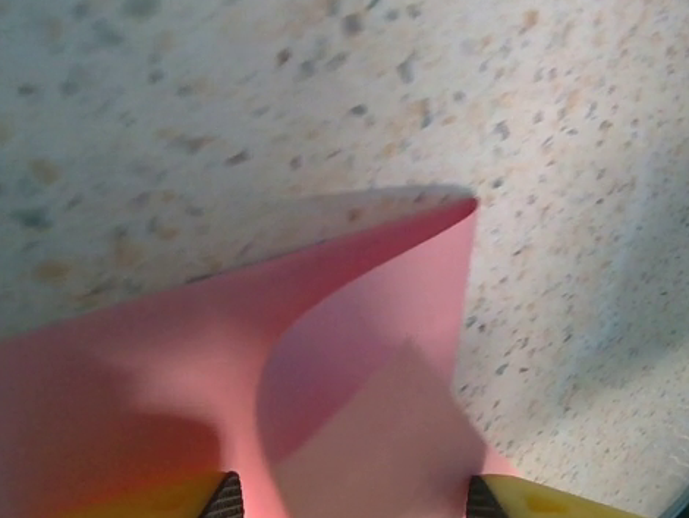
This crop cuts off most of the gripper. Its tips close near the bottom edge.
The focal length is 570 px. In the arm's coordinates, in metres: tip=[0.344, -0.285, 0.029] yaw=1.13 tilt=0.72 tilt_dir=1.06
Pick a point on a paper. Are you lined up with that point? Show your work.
Paper: at (223, 371)
Where the gripper would land if lowered straight down: (292, 443)
Gap right in the image ≈ -0.012 m
Gap up in the image ≈ 0.022 m
Image right, in the arm's axes = (cos(yaw), sin(yaw)) = (cos(1.13), sin(1.13)) = (0.427, 0.904)
Image up, in the arm's axes = (-sin(yaw), cos(yaw)) = (-0.904, 0.427)
Move = gap right × image right + gap up × image up = -0.012 × (0.427, 0.904) + 0.022 × (-0.904, 0.427) = (-0.025, -0.001) m
New position = tip + move = (0.344, -0.285) + (-0.025, -0.001) = (0.319, -0.286) m
Distance to move = √((-0.025)² + (-0.001)²) = 0.025 m
Lined up (within 0.02 m)? 0.025 ≥ 0.02, so no
